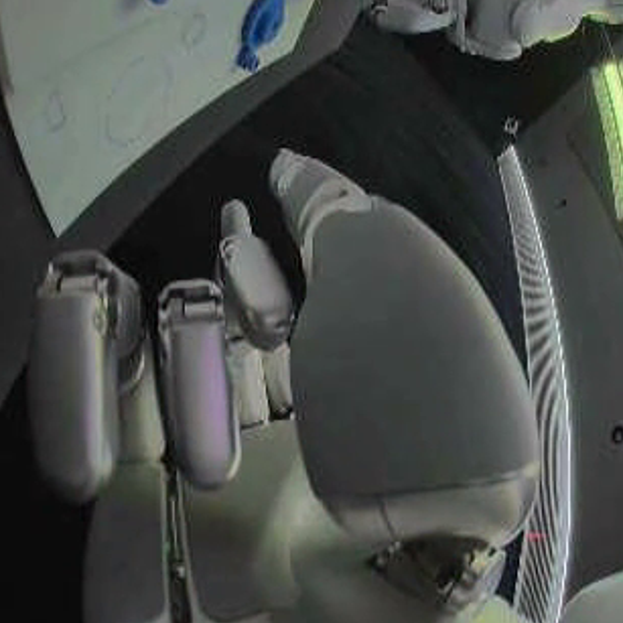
Compute the depth of the spot at <279, 51> in camera coordinates. Give it in cm.
Answer:
approximately 31.9 cm
Which is closer: the spot at <74, 149>, the spot at <285, 41>?
Answer:
the spot at <74, 149>
Check if the spot at <218, 41> is closer to camera than the spot at <84, 177>.
Answer:
nope
